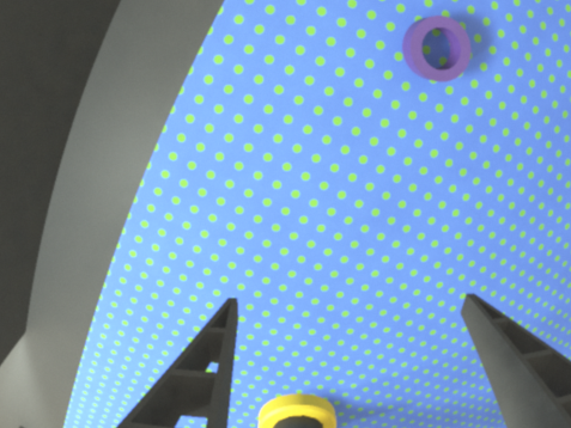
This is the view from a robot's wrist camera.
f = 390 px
<question>what depth is the surface at (554, 228) at</question>
<answer>0.336m</answer>
<question>Give the 3D distance separating the surface at (204, 24) and the surface at (389, 30).</question>
<answer>0.703m</answer>
<question>Can you tell me which is farther away, the surface at (299, 267) or the surface at (204, 24)?</question>
<answer>the surface at (204, 24)</answer>
<question>What distance is the surface at (289, 303) from the camera at?</question>
<answer>0.357m</answer>
<question>Depth estimate for the surface at (346, 115), please.</question>
<answer>0.290m</answer>
<question>I'm checking: the surface at (277, 165) further than 0.51m from the camera?</question>
<answer>no</answer>
